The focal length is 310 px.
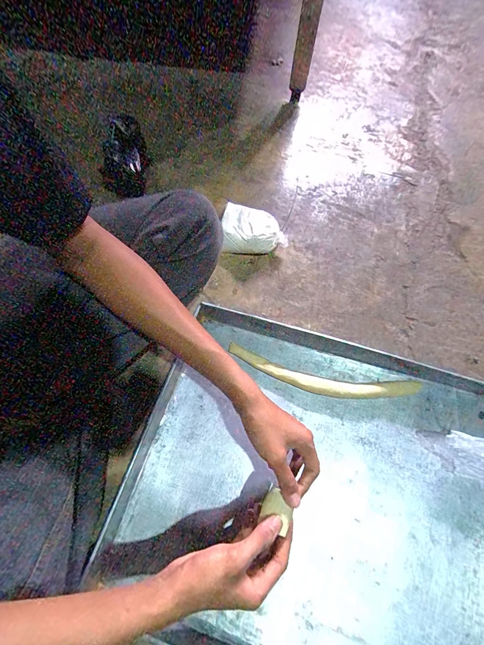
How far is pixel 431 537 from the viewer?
415 millimetres

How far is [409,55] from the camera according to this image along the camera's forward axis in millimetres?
849

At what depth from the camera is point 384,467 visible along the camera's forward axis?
45.1 centimetres

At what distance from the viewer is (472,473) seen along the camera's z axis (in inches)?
16.87

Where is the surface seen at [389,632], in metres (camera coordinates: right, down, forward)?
(0.180, 0.378, 0.373)

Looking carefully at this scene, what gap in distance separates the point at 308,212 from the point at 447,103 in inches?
19.86

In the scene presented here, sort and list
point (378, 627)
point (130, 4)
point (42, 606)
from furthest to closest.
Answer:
point (130, 4) > point (378, 627) > point (42, 606)

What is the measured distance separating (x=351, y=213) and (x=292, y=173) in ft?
0.544

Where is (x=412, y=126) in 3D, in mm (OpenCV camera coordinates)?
(414, -477, 744)

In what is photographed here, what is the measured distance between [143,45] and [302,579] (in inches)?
39.16

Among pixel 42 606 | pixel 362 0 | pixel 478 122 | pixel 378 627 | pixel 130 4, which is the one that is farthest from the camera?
pixel 362 0

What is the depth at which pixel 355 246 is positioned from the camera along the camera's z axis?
609 mm

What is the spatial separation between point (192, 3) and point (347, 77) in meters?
0.437

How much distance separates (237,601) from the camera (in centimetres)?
30.5

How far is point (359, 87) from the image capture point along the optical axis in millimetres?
798

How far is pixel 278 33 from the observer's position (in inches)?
28.09

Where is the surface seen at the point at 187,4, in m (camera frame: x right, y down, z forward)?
(-0.108, -0.633, 0.609)

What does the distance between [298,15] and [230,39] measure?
15.1 cm

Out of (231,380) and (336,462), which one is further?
(336,462)

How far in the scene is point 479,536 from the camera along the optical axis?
40.9cm

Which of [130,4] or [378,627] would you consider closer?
[378,627]

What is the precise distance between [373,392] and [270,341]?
0.595 feet

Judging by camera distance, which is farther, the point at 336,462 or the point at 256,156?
the point at 256,156
